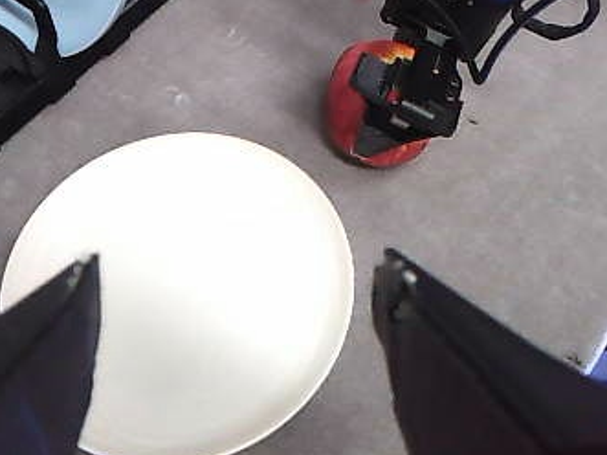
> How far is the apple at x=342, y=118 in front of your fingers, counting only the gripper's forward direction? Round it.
Around 36 cm forward.
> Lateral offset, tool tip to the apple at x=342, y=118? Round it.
Estimate: 6 cm right.
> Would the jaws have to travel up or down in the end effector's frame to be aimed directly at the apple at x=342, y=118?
You'd move down.
